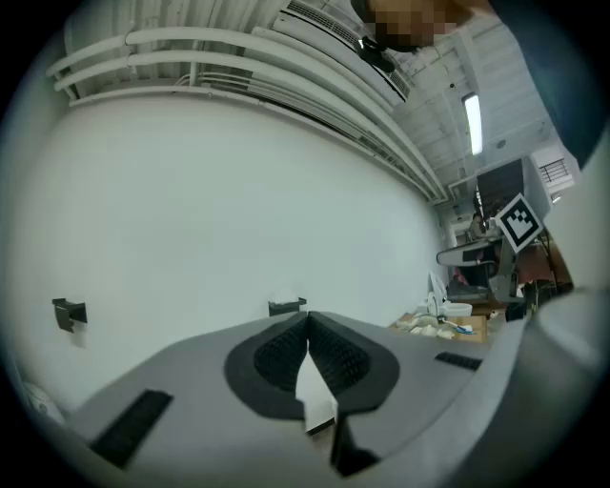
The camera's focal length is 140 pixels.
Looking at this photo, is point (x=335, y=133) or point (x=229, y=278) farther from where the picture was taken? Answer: Point (x=335, y=133)
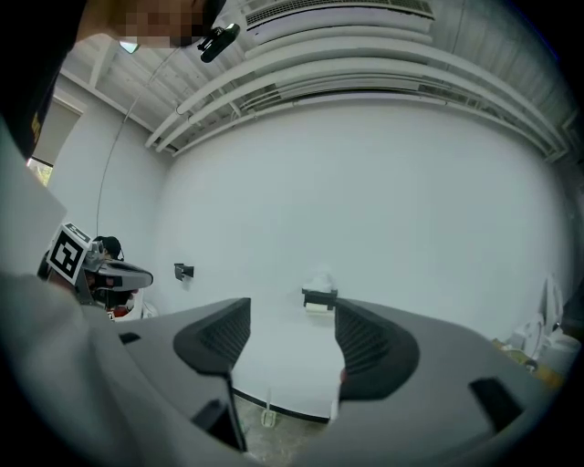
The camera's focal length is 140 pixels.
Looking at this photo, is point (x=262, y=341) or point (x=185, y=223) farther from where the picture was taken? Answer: Point (x=185, y=223)
